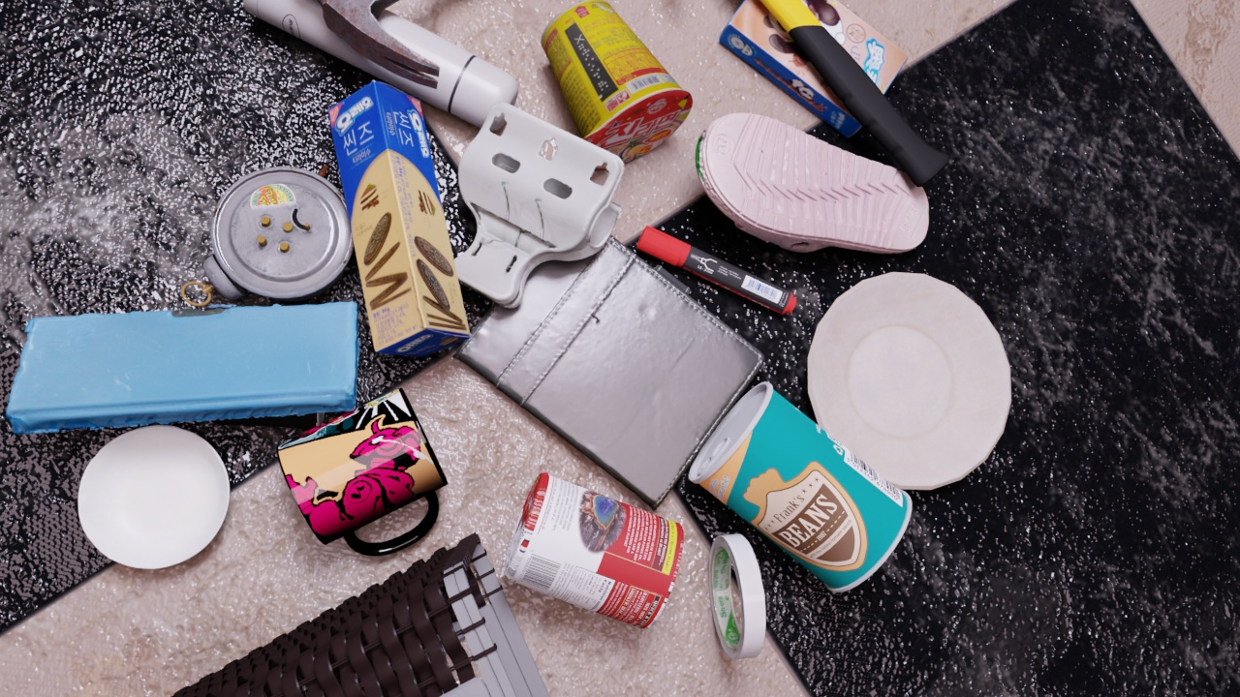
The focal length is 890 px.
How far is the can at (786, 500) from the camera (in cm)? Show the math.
Endpoints: (720, 423), (890, 554)
Actual span ≈ 17.2 cm
Span in the image = √((890 - 720)² + (554 - 423)²) = 215 px
Distance = focal length · actual span / span in the image = 890 · 17.2 / 215 = 71.2 cm
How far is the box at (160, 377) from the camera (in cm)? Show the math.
Endpoints: (13, 379), (359, 359)
Actual span ≈ 25.6 cm
Span in the image = √((359 - 13)² + (379 - 359)²) = 347 px
Distance = focal length · actual span / span in the image = 890 · 25.6 / 347 = 65.7 cm
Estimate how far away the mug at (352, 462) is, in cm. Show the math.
Endpoints: (335, 419), (397, 550)
Actual span ≈ 11.0 cm
Span in the image = √((397 - 335)² + (550 - 419)²) = 145 px
Distance = focal length · actual span / span in the image = 890 · 11.0 / 145 = 67.5 cm
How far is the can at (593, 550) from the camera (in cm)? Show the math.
Endpoints: (518, 521), (674, 580)
Actual span ≈ 12.8 cm
Span in the image = √((674 - 518)² + (580 - 521)²) = 167 px
Distance = focal length · actual span / span in the image = 890 · 12.8 / 167 = 68.2 cm
